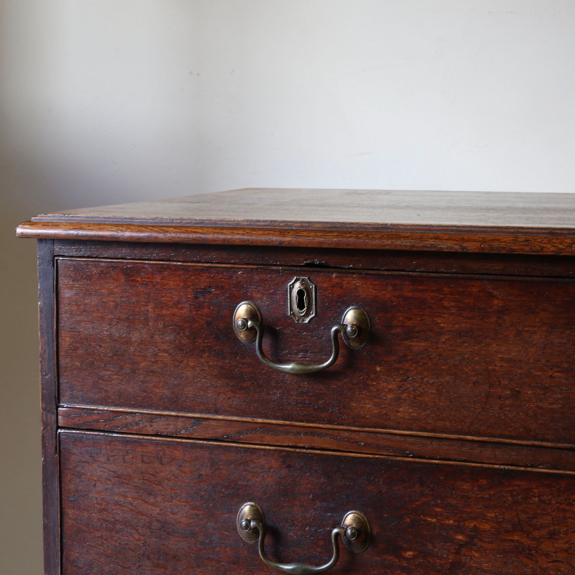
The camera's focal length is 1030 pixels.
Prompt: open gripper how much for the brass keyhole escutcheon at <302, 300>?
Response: roughly 2.3 cm

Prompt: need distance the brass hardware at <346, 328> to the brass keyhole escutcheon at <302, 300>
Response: roughly 4.5 cm

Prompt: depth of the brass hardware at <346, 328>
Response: Maybe 85.8 cm.

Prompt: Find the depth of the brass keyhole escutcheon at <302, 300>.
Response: 87.0 cm or so.

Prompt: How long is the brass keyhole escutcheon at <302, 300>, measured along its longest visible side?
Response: It measures roughly 3.8 cm.

